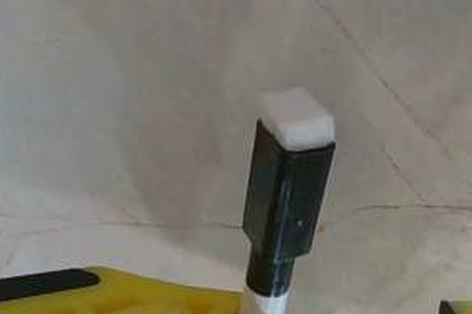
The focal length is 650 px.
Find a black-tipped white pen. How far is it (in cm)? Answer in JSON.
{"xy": [293, 153], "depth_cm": 10.9}
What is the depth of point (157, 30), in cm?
14.7
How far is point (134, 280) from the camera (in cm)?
13.5
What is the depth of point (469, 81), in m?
0.110
